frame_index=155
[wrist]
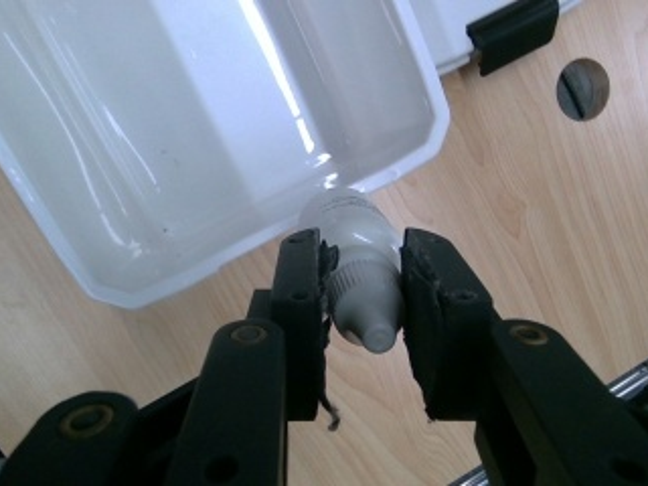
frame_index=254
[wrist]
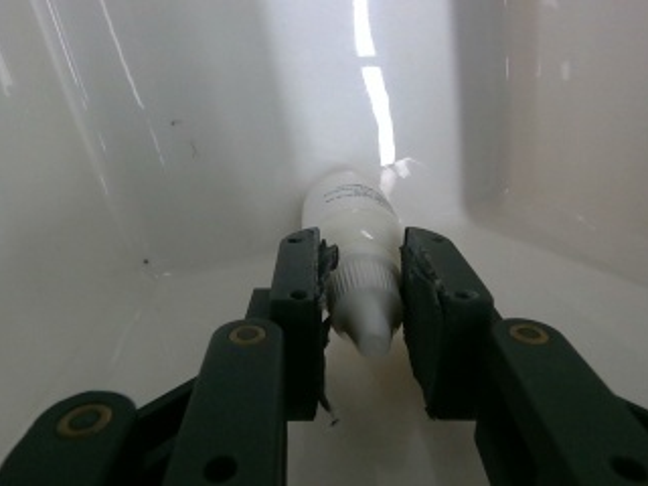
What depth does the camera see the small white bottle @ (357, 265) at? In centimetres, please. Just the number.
10.1
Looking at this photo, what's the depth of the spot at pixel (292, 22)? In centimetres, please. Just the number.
14.7
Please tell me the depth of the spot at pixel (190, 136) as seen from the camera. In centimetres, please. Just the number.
15.4
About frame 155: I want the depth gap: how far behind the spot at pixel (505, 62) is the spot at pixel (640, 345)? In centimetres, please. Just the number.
7.6
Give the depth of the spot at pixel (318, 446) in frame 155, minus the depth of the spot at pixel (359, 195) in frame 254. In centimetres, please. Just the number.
20.2
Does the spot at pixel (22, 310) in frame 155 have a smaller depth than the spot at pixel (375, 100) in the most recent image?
nope
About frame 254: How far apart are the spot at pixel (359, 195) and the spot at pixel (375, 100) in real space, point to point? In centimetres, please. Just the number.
3.9
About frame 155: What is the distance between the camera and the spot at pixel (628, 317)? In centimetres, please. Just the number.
38.9
